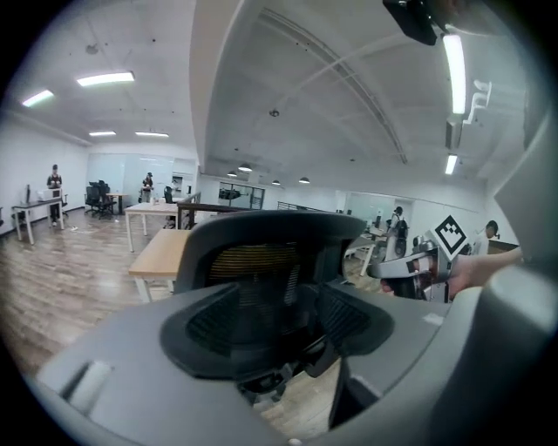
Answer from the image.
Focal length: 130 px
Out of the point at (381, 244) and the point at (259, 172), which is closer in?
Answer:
The point at (381, 244)
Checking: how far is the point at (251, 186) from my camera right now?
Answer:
Approximately 7.80 metres
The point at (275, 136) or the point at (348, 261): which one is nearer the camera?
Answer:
The point at (348, 261)
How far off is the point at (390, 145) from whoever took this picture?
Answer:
Approximately 3.06 metres
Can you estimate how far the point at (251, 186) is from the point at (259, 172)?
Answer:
Approximately 1.00 metres
